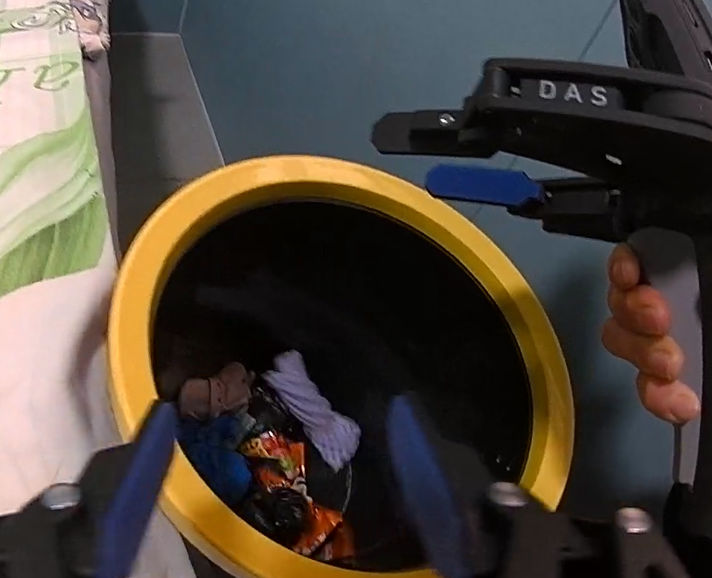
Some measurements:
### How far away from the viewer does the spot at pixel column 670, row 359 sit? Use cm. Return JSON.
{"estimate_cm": 14.4}

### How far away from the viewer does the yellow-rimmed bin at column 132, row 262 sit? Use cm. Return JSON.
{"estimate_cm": 19.7}

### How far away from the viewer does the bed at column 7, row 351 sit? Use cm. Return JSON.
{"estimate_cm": 20.4}

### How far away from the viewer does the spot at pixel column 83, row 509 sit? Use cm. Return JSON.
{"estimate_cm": 6.4}

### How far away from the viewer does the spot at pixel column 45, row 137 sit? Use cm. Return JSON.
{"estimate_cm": 31.4}

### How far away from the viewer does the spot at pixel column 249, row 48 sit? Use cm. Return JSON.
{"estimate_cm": 89.8}

